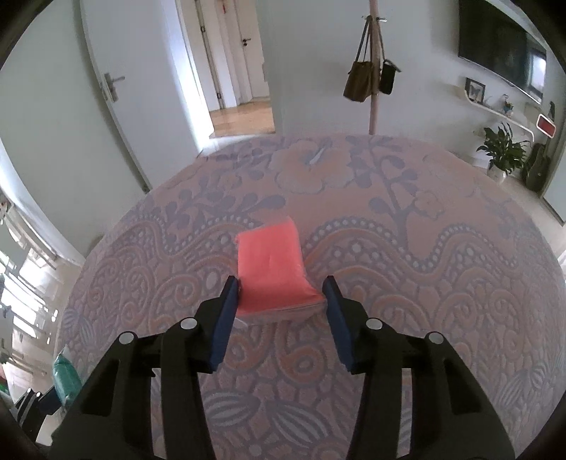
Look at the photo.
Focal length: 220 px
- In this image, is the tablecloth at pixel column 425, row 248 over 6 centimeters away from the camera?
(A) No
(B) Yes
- (B) Yes
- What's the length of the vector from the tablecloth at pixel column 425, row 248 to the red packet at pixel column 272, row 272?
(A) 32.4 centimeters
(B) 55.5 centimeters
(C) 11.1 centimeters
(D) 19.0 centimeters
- (C) 11.1 centimeters
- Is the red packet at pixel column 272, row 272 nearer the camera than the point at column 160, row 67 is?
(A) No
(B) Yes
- (B) Yes
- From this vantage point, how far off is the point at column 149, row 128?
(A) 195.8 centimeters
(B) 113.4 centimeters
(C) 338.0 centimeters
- (B) 113.4 centimeters
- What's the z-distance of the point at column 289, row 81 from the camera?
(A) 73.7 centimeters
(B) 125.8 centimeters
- (B) 125.8 centimeters
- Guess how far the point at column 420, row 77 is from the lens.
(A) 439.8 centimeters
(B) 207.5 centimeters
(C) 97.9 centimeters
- (C) 97.9 centimeters
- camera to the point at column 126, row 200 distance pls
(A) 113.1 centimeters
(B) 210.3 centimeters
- (A) 113.1 centimeters
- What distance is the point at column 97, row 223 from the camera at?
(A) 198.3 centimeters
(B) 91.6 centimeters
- (B) 91.6 centimeters
